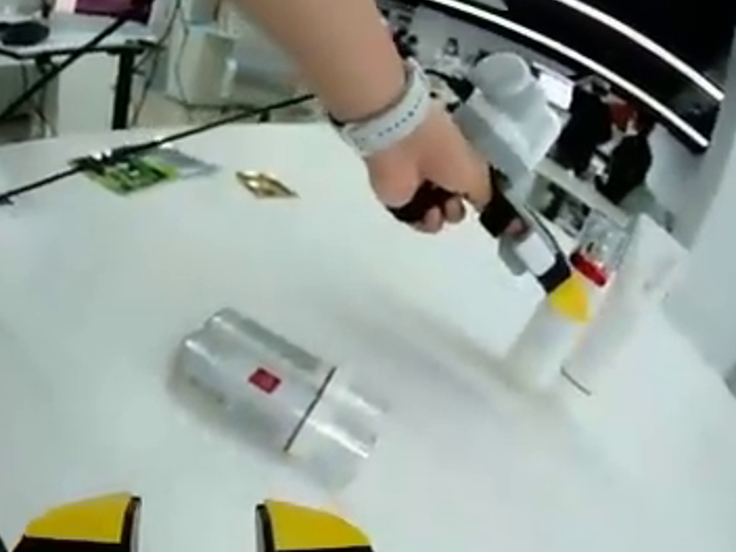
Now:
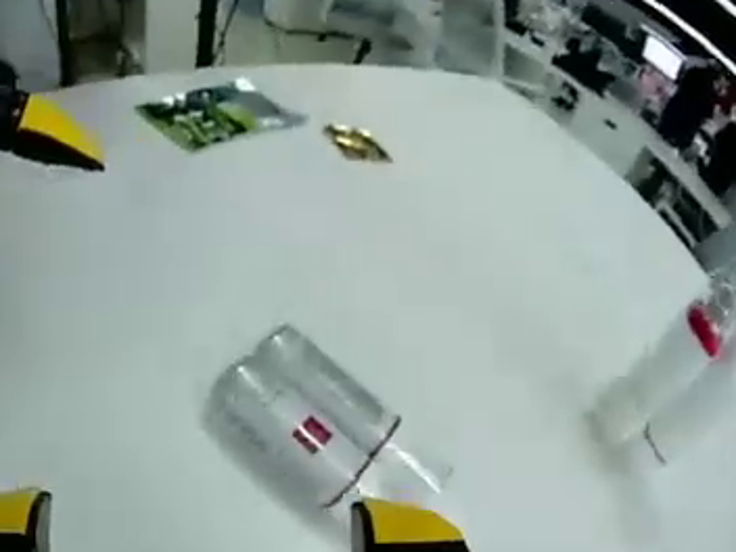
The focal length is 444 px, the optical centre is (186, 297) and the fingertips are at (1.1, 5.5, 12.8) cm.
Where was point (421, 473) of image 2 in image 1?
[363, 406]
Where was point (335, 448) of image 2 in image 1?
[285, 391]
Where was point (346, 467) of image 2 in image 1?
[296, 407]
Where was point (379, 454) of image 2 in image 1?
[325, 394]
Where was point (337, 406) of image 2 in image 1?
[280, 361]
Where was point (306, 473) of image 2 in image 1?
[261, 418]
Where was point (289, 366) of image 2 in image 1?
[232, 336]
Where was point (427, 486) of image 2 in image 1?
[370, 416]
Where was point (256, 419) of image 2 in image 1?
[210, 378]
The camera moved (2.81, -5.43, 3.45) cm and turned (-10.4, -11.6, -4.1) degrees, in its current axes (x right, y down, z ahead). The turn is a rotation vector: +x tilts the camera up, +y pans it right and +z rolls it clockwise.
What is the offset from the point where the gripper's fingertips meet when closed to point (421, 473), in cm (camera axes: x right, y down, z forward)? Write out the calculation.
Match in image 1: (363, 406)
Lens distortion: too large to triangulate
Depth by eye ≈ 18.1 cm
Right of the camera ≈ 11.4 cm
Down from the camera ≈ 8.5 cm
From the fingertips = (right, down, depth) − fingertips = (11.4, 8.5, 18.1) − (1.1, 5.5, 12.8) = (10.3, 3.0, 5.3) cm
Would closing now pinch that exact spot? no
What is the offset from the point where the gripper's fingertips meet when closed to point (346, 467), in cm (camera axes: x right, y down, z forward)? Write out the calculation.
Match in image 1: (296, 407)
Lens distortion: too large to triangulate
Depth by eye ≈ 18.0 cm
Right of the camera ≈ 7.2 cm
Down from the camera ≈ 7.6 cm
From the fingertips = (right, down, depth) − fingertips = (7.2, 7.6, 18.0) − (1.1, 5.5, 12.8) = (6.1, 2.1, 5.2) cm
Would closing now pinch that exact spot? no
